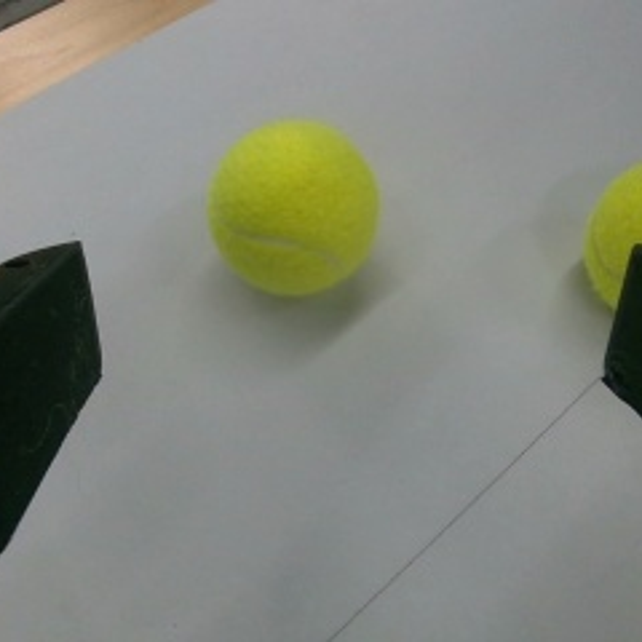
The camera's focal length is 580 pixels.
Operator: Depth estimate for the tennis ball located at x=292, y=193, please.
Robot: 7.7 inches
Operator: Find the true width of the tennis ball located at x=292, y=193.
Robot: 2.4 inches
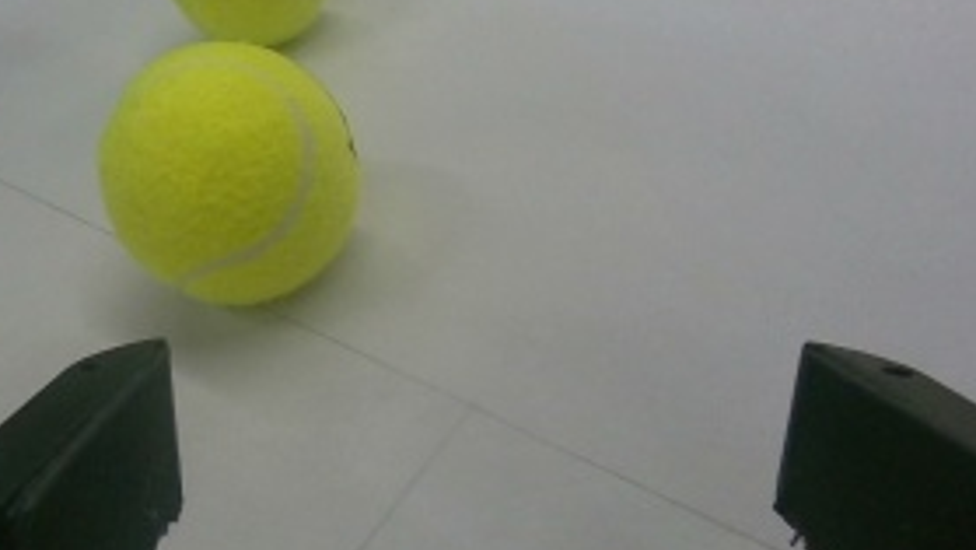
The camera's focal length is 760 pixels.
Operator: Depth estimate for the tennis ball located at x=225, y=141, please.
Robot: 6.8 inches
